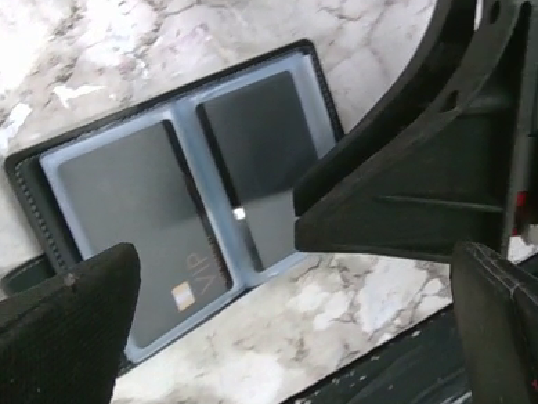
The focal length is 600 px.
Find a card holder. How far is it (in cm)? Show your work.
Position in the image: (169, 179)
Opposite edges: (134, 107), (216, 312)
Span in the image = sqrt((216 - 134)**2 + (312 - 107)**2) = 221 px
Actual span ~ 10.0 cm
Distance from the camera = focal length * actual span / span in the image = 600 * 10.0 / 221 = 27.1 cm
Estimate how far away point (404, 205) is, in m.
0.231
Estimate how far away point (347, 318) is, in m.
0.341
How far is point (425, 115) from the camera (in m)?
0.219
